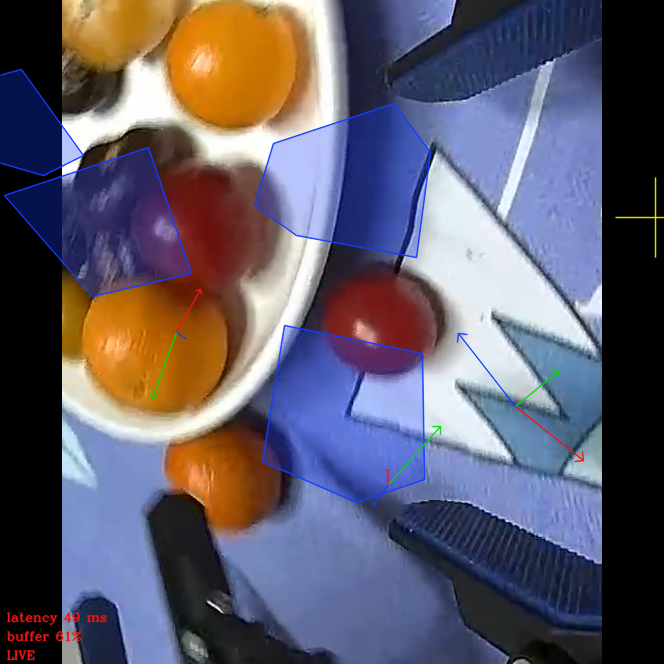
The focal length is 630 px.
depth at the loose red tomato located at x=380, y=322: 0.158 metres
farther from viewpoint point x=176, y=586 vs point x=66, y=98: point x=66, y=98
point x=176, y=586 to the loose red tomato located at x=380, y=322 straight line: 0.085 metres
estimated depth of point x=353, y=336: 0.161 metres
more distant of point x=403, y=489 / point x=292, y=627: point x=292, y=627
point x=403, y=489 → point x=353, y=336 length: 0.064 metres
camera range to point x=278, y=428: 0.227 metres
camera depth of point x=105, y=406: 0.243 metres
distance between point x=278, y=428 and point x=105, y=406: 0.074 metres
